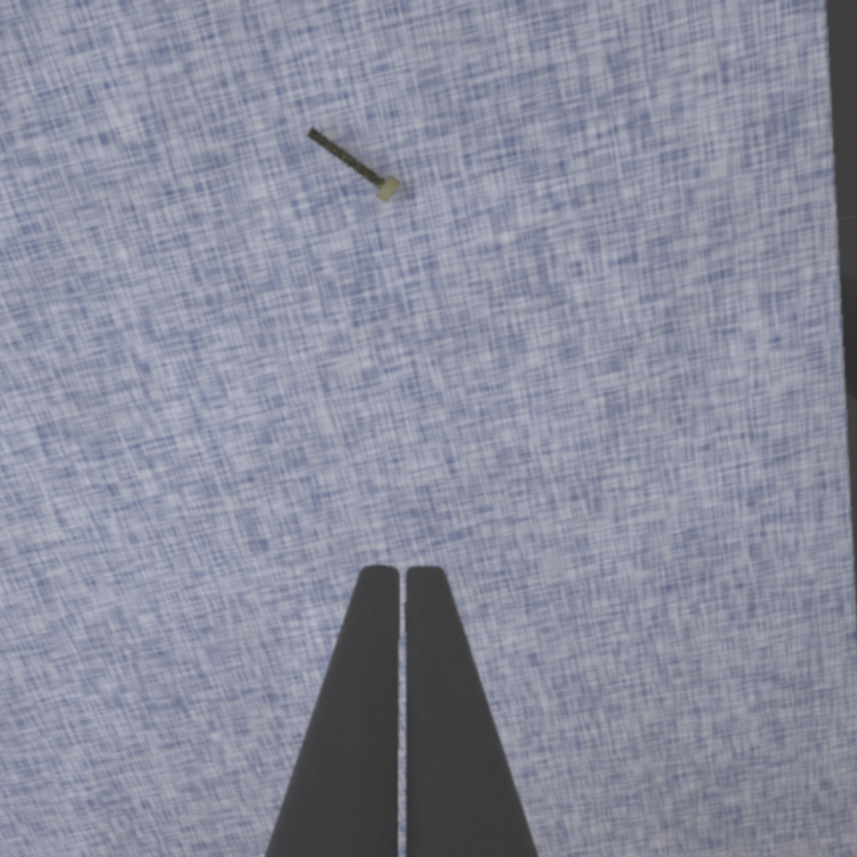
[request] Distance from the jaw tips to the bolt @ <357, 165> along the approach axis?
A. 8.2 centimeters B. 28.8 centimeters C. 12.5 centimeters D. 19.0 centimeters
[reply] B. 28.8 centimeters
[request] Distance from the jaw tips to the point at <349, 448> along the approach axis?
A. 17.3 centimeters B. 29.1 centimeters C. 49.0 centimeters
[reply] B. 29.1 centimeters
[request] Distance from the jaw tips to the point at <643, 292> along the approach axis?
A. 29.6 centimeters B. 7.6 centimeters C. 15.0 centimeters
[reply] A. 29.6 centimeters
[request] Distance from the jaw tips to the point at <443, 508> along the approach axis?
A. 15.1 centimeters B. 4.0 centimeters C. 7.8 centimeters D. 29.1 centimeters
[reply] D. 29.1 centimeters
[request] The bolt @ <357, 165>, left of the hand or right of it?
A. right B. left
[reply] B. left
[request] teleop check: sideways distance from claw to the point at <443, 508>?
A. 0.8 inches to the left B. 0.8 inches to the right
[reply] B. 0.8 inches to the right
